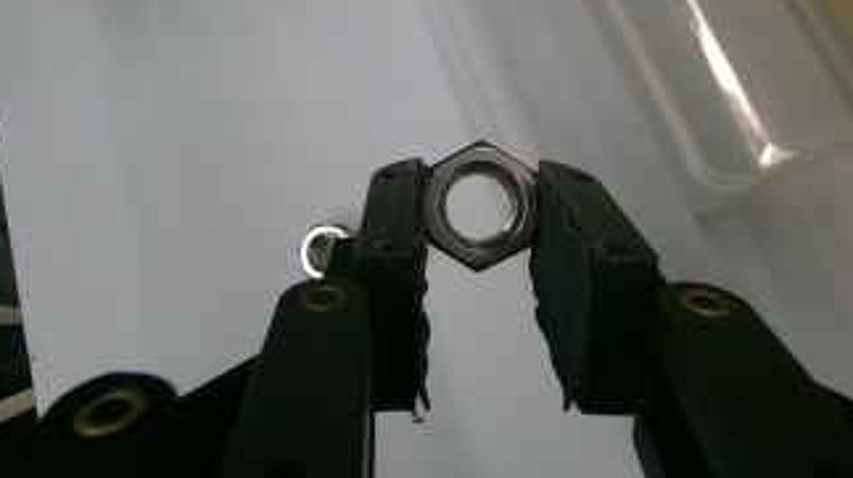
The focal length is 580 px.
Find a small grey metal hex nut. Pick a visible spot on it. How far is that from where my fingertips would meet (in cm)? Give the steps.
Where the fingertips would meet: at (467, 196), depth ≈ 11.2 cm
Small grey metal hex nut: at (481, 159), depth ≈ 9.5 cm
Ahead = object depth - fingertip depth = 9.5 - 11.2 = -1.7 cm
Right of the fingertips ≈ 0.1 cm
Down from the fingertips ≈ -0.7 cm
Distance = sqrt(ahead^2 + right^2 + down^2) = sqrt((-1.7)^2 + 0.1^2 + (-0.7)^2) = 1.8 cm
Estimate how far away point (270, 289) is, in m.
0.223
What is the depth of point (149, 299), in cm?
23.0
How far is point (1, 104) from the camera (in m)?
0.263
